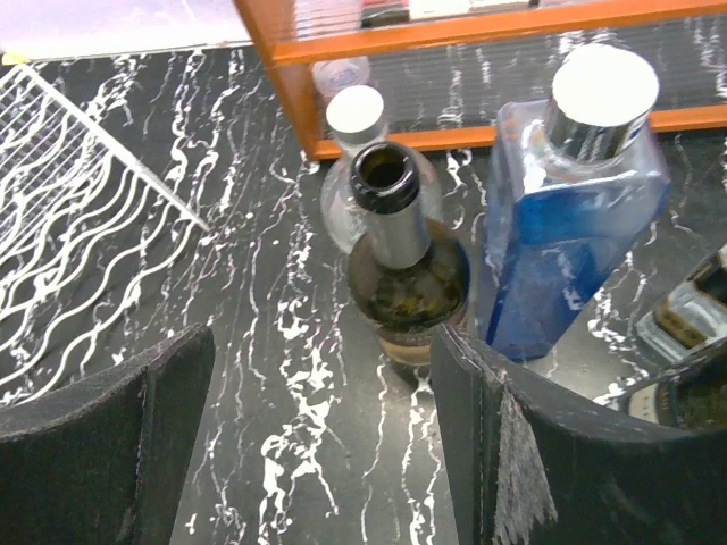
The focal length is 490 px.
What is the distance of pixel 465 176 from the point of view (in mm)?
523

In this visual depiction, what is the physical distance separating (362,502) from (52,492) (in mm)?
395

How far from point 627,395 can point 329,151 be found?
362mm

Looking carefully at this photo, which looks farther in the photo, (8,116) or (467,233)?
(8,116)

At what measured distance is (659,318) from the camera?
1.271 feet

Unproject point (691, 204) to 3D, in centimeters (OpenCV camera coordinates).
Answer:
(30.8, -6.4, 47.0)

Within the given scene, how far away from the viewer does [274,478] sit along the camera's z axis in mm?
439

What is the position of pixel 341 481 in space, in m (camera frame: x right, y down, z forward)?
(-0.020, 0.184, 0.429)

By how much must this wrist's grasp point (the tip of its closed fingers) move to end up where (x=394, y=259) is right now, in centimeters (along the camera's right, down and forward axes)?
(2.8, -2.6, 9.8)

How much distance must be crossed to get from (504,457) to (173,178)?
0.579 m

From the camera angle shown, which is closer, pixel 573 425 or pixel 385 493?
pixel 573 425

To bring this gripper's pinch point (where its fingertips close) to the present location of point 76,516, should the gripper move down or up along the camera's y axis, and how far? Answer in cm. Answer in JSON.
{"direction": "down", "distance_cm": 1.7}

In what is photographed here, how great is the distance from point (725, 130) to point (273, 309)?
1.582ft

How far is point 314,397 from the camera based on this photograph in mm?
460

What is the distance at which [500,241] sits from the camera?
254 millimetres

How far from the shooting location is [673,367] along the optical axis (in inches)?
11.94

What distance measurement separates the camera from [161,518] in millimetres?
106

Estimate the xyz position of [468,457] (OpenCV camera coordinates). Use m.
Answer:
(0.023, 0.041, 0.110)

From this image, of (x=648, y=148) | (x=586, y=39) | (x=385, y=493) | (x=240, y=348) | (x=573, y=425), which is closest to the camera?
(x=573, y=425)

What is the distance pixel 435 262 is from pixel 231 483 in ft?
1.015

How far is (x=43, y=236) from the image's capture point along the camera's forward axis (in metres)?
0.586

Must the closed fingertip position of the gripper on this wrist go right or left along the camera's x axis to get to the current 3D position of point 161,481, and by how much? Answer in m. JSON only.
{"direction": "left", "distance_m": 0.032}

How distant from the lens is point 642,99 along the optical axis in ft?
0.548

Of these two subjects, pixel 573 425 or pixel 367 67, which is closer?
pixel 573 425

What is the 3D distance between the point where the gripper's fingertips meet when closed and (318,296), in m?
0.351

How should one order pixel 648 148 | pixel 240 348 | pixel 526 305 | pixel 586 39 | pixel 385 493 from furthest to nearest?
pixel 586 39
pixel 240 348
pixel 385 493
pixel 526 305
pixel 648 148

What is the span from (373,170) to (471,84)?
415 millimetres
